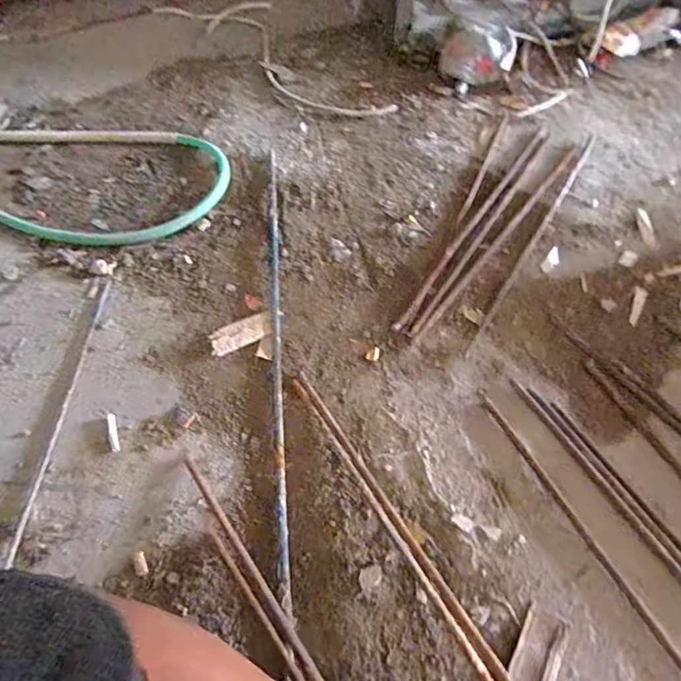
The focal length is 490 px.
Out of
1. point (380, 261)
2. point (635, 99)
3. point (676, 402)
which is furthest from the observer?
point (635, 99)

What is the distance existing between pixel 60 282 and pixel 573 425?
2.499ft

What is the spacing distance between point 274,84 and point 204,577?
3.131 feet

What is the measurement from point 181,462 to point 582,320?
58.0cm

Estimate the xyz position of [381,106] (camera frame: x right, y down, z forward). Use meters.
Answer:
(0.083, -0.477, 1.001)

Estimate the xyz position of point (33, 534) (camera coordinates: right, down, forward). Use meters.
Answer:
(-0.349, 0.220, 0.558)

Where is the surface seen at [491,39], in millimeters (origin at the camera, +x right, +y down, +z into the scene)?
(307, -610, 995)

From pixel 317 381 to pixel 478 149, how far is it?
565 millimetres

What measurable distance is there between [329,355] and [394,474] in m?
0.19

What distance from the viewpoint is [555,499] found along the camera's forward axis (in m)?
0.57

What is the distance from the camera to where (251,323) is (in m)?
0.71

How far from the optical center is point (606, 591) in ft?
1.68

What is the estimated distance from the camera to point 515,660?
1.581ft

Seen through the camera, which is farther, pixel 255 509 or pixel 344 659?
pixel 255 509

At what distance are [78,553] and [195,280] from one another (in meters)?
0.40

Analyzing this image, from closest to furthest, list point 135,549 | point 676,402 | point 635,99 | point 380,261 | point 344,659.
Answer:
point 344,659 < point 135,549 < point 676,402 < point 380,261 < point 635,99

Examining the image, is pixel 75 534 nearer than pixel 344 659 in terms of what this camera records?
No

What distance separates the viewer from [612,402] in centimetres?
63.7

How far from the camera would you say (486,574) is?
1.722ft

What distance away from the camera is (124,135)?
38.06 inches

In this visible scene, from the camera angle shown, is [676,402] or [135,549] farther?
[676,402]

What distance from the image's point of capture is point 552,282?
0.74 meters

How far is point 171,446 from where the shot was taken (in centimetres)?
61.5
